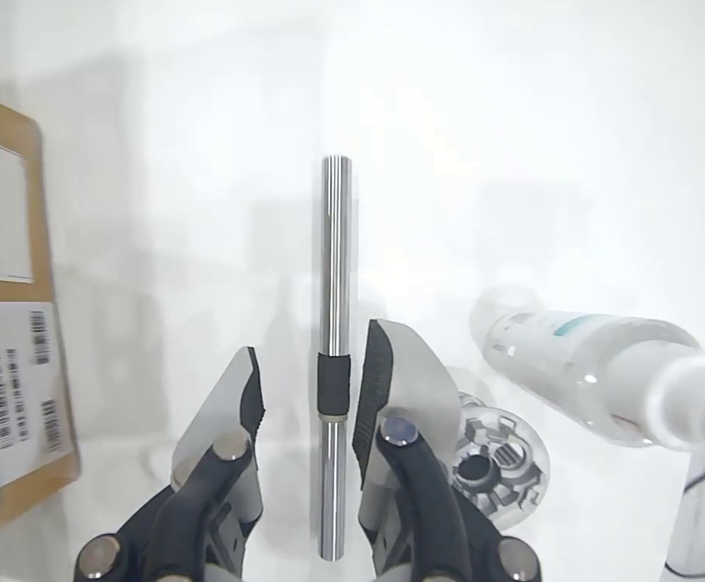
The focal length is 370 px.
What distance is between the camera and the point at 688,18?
0.193 meters

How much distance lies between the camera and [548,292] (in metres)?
0.200

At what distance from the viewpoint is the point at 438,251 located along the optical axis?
204 mm

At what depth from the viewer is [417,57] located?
0.663ft

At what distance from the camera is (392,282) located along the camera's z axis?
8.10 inches

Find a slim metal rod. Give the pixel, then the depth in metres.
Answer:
[333, 299], 0.199 metres

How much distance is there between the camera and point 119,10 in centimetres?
21.3

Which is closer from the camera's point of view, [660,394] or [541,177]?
[660,394]

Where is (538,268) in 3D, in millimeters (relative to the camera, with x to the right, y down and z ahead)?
(97, -9, 200)

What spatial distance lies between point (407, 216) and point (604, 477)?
17.9cm

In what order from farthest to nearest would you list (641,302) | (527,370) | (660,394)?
(641,302), (527,370), (660,394)

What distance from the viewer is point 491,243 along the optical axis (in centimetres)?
20.1

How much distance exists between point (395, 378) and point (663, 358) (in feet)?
0.218

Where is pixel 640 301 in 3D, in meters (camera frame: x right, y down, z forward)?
(0.149, 0.007, 0.197)

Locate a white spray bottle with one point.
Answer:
[581, 372]

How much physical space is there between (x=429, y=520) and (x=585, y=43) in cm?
23.5

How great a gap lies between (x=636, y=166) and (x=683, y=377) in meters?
0.151

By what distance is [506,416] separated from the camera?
159 millimetres

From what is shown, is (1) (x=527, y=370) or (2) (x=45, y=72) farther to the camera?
(2) (x=45, y=72)
